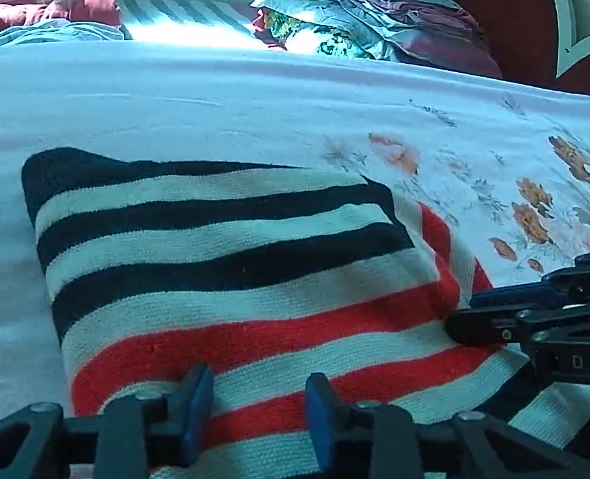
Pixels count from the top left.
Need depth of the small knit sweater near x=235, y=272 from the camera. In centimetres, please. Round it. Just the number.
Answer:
19
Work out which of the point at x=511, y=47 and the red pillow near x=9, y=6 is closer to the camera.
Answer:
red pillow near x=9, y=6
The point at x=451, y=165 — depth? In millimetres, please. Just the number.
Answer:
443
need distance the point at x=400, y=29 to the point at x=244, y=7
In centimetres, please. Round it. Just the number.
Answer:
85
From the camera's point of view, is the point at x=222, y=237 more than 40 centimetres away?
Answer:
nope
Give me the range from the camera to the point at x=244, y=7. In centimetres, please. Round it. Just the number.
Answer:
175
